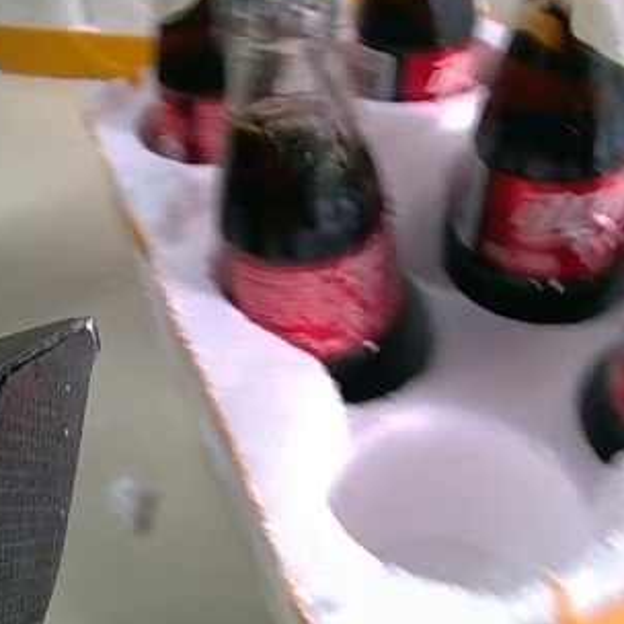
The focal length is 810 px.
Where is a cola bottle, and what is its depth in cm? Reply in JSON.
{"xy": [308, 253], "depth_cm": 21.7}
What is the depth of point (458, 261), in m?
0.259
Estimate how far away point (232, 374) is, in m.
0.214
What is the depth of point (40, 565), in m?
0.078
